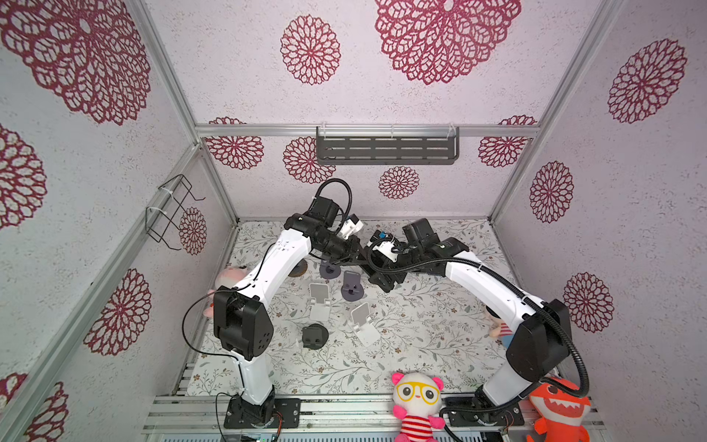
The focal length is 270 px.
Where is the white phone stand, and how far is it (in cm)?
(364, 326), 90.1 cm
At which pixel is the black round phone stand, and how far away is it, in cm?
(316, 337), 84.8 cm
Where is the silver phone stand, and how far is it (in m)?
(319, 294), 0.914 m
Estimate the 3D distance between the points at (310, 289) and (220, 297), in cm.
43.6
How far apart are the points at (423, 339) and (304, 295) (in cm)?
43.8
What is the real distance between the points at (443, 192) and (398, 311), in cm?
57.1
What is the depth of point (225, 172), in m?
1.083
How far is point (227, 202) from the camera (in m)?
1.183
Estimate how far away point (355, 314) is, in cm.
82.6
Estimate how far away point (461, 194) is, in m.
1.197
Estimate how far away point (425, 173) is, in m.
1.116
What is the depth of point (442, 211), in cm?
127.6
